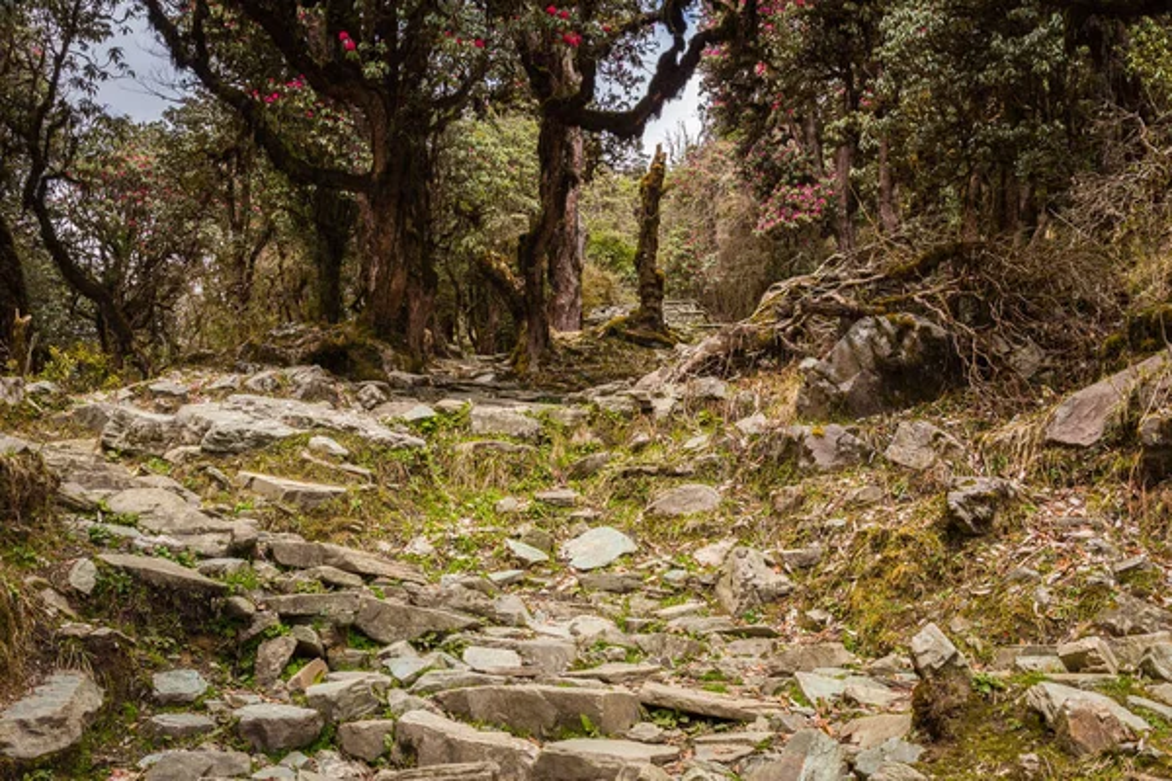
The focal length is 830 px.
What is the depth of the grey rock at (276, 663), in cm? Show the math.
Endpoints: (288, 635), (258, 686)
Real span: about 27.1 cm
Span in the image = sqrt((288 - 258)^2 + (686 - 635)^2) = 59 px
Depth = focal length * real span / span in the image = 830 * 27.1 / 59 = 381.2 cm
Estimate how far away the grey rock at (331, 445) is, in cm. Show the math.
Endpoints: (308, 440), (350, 452)
Real span: about 37.5 cm
Span in the image = sqrt((350 - 308)^2 + (452 - 440)^2) = 44 px
Depth = focal length * real span / span in the image = 830 * 37.5 / 44 = 707.4 cm
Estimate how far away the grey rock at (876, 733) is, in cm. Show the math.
Endpoints: (840, 737), (911, 721)
Real span: about 27.7 cm
Span in the image = sqrt((911 - 840)^2 + (737 - 721)^2) = 73 px
Depth = focal length * real span / span in the image = 830 * 27.7 / 73 = 314.9 cm
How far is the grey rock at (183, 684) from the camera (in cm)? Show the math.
Endpoints: (151, 686), (208, 686)
Real span: about 24.1 cm
Span in the image = 208 - 151 = 57 px
Depth = focal length * real span / span in the image = 830 * 24.1 / 57 = 350.9 cm
